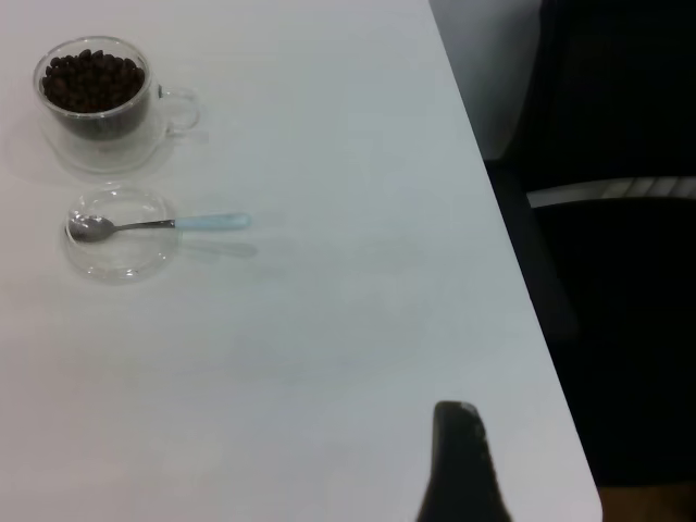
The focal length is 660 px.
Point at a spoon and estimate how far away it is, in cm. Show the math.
Pixel: (85, 228)
Edge pixels: (67, 228), (247, 227)
Span in the image = sqrt((247 - 67)**2 + (228 - 227)**2) = 180 px
Physical span ~ 13.9 cm
Depth = focal length * physical span / span in the image = 660 * 13.9 / 180 = 51.0 cm
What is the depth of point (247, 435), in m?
0.460
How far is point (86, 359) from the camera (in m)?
0.476
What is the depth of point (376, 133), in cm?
61.5
